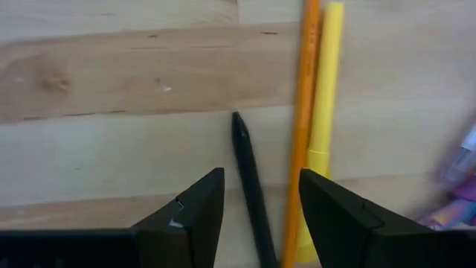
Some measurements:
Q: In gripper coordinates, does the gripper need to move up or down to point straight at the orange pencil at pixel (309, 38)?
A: up
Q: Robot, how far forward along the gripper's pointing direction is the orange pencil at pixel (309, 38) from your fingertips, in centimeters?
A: 3.2 cm
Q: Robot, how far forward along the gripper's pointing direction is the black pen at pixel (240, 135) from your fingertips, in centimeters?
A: 2.1 cm
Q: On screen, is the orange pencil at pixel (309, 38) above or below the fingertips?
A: above
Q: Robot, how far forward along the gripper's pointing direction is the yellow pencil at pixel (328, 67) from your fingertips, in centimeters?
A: 2.8 cm
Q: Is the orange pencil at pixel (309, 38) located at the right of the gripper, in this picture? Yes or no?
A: yes
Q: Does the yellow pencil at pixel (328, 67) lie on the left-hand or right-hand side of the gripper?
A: right
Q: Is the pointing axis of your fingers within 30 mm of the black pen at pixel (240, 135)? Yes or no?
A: yes
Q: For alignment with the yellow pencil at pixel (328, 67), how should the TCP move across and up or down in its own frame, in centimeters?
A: right by 3.4 cm, up by 4.7 cm
